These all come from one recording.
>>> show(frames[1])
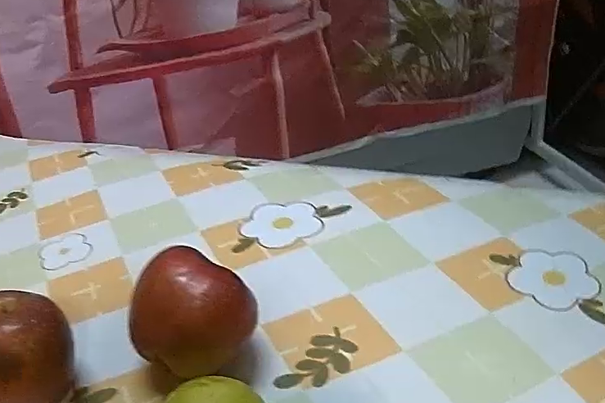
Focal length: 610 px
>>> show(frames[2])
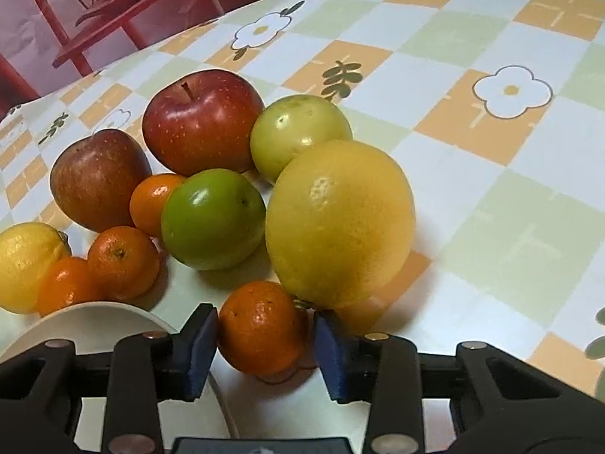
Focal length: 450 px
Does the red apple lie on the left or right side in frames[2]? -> Left.
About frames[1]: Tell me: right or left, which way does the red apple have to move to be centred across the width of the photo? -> Right.
